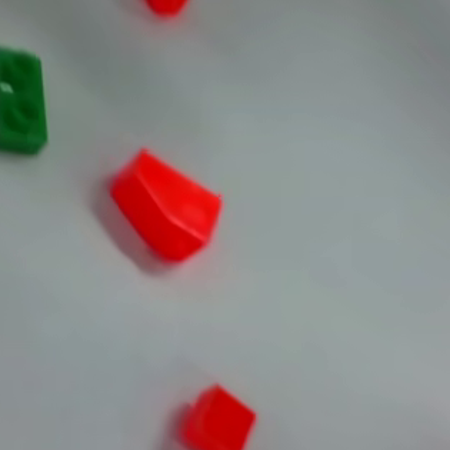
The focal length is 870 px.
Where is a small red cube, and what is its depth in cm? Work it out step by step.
Location: (217, 423)
Edges: (189, 410), (247, 438)
Size in pixels = sqrt((247 - 189)^2 + (438 - 410)^2) = 64 px
True size: about 1.8 cm
Depth = focal length * true size / size in pixels = 870 * 1.8 / 64 = 24.5 cm
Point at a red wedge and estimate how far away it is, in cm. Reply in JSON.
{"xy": [165, 205], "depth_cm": 26.1}
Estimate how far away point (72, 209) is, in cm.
26.3
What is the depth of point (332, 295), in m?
0.30
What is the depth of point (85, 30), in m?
0.29
